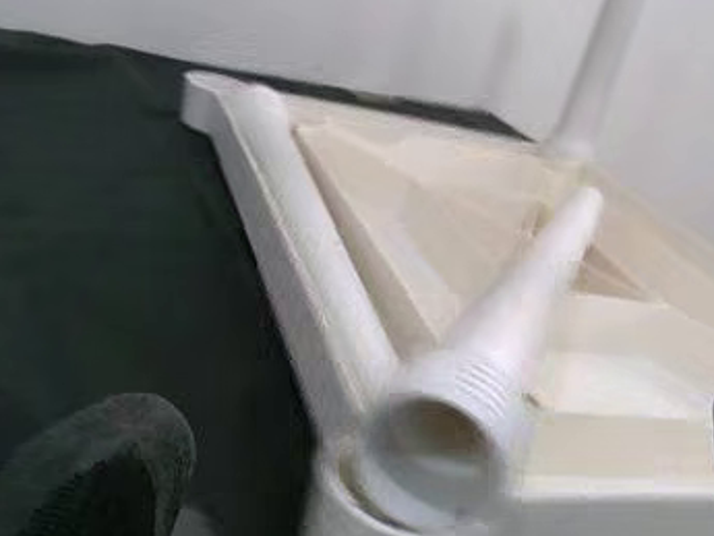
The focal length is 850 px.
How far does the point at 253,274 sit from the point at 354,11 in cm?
51.0

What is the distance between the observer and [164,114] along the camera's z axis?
0.55 meters

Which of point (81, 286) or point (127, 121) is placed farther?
point (127, 121)

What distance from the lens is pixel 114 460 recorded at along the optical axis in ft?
0.26

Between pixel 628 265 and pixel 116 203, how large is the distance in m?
0.30

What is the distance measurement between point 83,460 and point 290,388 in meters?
0.26

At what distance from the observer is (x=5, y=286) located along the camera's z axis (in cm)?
33.5

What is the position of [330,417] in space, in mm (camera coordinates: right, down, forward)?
(-9, 52, 290)

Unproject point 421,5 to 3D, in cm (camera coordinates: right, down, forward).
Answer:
(6.5, -26.3, 86.0)

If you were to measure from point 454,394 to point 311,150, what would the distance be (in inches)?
12.09

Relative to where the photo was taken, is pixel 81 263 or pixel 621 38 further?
pixel 621 38

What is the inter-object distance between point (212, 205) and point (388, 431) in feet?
0.81

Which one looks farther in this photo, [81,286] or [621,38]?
[621,38]

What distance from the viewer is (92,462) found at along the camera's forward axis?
77 millimetres

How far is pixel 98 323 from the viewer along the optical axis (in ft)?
1.09

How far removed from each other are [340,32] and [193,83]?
1.084 ft

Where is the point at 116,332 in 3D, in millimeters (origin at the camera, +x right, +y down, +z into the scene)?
(-93, 25, 331)

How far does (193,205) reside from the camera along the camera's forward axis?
1.464ft

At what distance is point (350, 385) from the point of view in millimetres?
286

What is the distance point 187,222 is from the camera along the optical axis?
428 mm

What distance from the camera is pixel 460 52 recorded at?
2.945 ft
